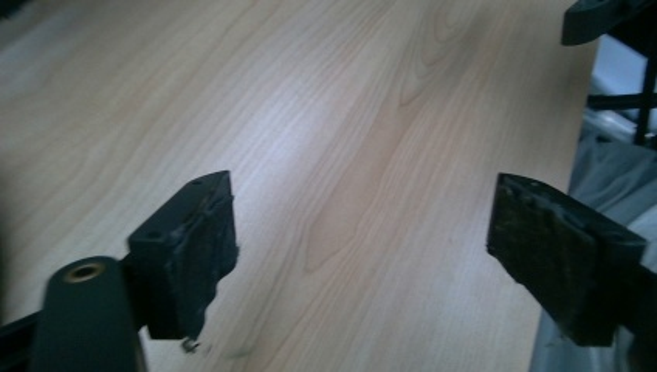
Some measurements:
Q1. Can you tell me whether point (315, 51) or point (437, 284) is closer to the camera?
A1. Point (437, 284)

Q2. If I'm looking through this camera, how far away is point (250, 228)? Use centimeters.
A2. 18 cm

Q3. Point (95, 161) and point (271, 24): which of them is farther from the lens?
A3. Point (271, 24)

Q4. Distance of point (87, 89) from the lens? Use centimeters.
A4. 19 cm

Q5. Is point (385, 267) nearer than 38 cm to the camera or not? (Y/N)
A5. Y

